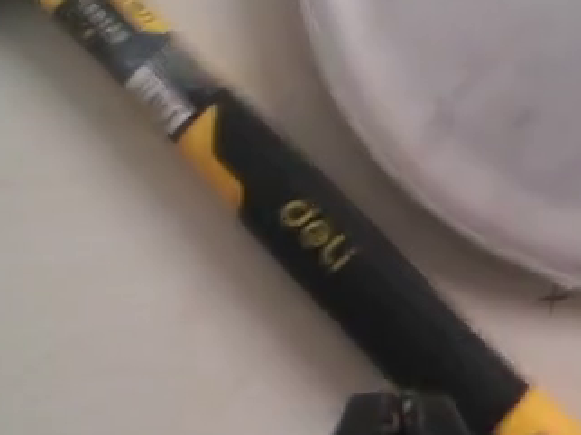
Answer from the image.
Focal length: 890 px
At which pixel can you see a handle, and how far away, in millimetres? Answer: x=275, y=201, 274 mm
